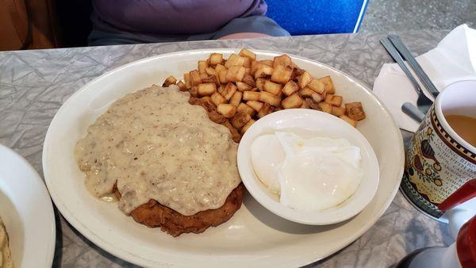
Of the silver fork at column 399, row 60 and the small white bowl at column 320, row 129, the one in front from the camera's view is the small white bowl.
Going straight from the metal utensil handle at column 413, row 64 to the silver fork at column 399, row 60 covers 0.9 inches.
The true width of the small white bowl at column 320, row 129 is 5.1 inches.
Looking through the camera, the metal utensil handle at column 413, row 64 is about 25.7 inches away.
